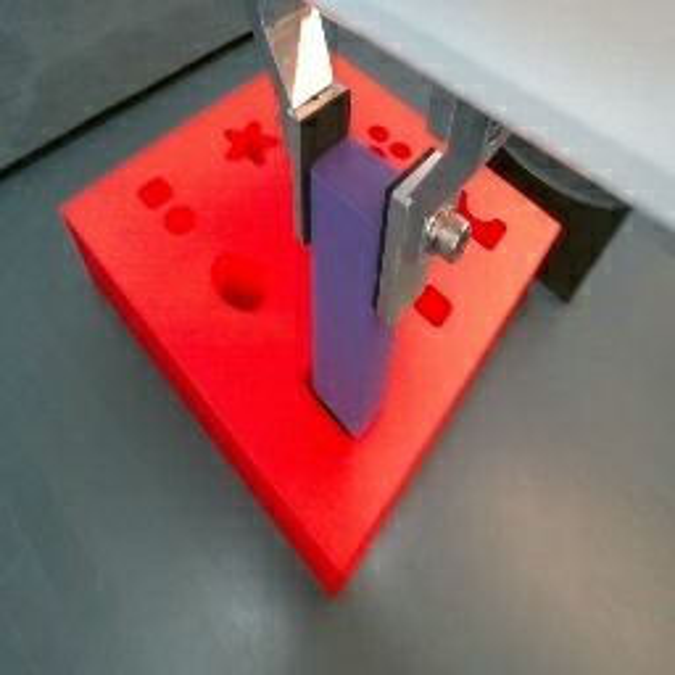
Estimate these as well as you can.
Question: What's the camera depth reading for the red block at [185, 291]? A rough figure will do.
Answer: Roughly 23 cm.

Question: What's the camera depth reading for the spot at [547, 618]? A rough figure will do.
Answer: Roughly 22 cm.

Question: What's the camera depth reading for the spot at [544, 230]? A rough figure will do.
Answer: Roughly 27 cm.

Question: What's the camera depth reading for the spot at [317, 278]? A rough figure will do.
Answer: Roughly 16 cm.

